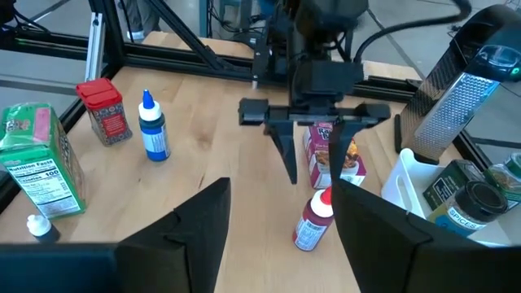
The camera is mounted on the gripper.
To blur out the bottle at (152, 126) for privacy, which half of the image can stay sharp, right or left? right
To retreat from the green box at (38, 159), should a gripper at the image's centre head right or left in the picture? right
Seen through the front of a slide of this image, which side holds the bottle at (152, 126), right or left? left
